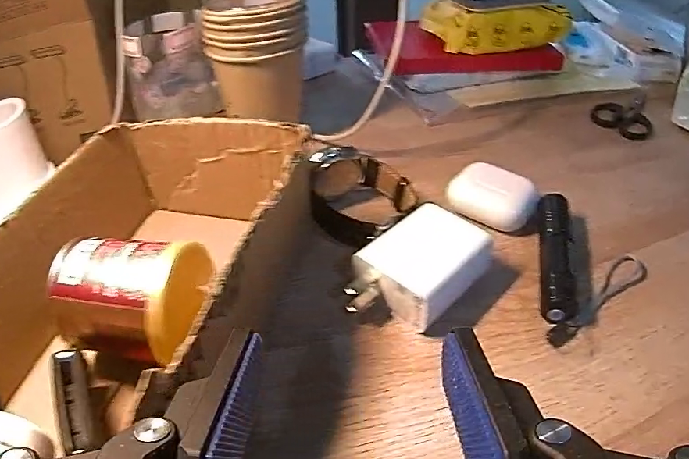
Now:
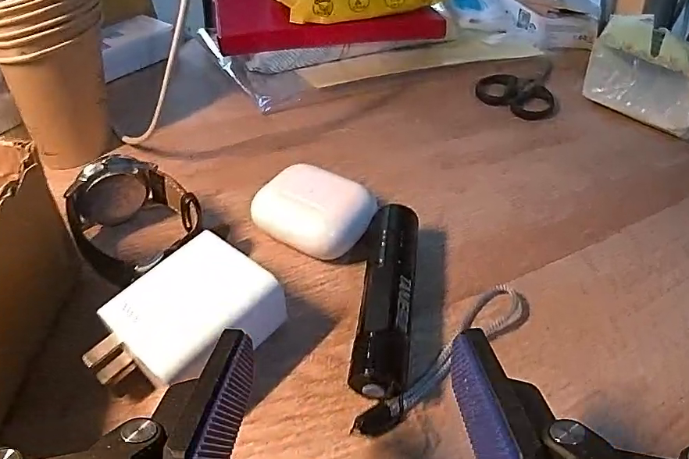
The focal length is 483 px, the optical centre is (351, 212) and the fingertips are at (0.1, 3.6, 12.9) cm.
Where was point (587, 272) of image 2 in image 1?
[683, 250]
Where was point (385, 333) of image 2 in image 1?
[563, 277]
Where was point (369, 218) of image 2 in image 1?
[535, 203]
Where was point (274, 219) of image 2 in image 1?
[469, 200]
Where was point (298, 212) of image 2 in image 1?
[488, 196]
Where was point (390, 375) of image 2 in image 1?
[571, 303]
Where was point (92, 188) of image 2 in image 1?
[324, 168]
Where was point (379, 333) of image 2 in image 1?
[560, 277]
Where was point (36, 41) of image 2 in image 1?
[261, 47]
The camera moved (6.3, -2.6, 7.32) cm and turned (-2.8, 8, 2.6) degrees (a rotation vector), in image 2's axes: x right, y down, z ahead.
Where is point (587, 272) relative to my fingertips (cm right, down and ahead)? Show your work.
Match in image 1: (683, 250)
Lens distortion: large, but it has little effect on this depth
Without the rotation = (683, 250) rotated by (2.8, -8, -2.6) degrees = (592, 212)
Disparity in y = 212 - 272 = -60 px
Pixels from centre = 212 - 212 = 0 px
Depth = (focal length * move down - pixels from centre * move ahead) / disparity = (483 * (-2.6) - 0 * 7.32) / (-60) = (-1255.8 - 0) / (-60) = -1255.8 / (-60) = 20.9 cm
Right of the camera ≈ 11.1 cm
Down from the camera ≈ 2.9 cm
Offset = (right, down, depth) - fingertips = (11.1, 2.9, 20.9) - (0.1, 3.6, 12.9) = (11.0, -0.7, 8.0) cm
Between the fingers? no
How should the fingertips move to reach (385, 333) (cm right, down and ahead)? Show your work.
Match in image 1: (563, 277)
Lens distortion: too large to triangulate
Estimated depth ≈ 16.5 cm
Right of the camera = (x - centre x) * depth / focal length = (385 - 351) * 16.5 / 483 = 1.2 cm
Down from the camera = (y - centre y) * depth / focal length = (333 - 212) * 16.5 / 483 = 4.1 cm
Offset = (right, down, depth) - fingertips = (1.2, 4.1, 16.5) - (0.1, 3.6, 12.9) = (1.1, 0.5, 3.6) cm
Between the fingers? no
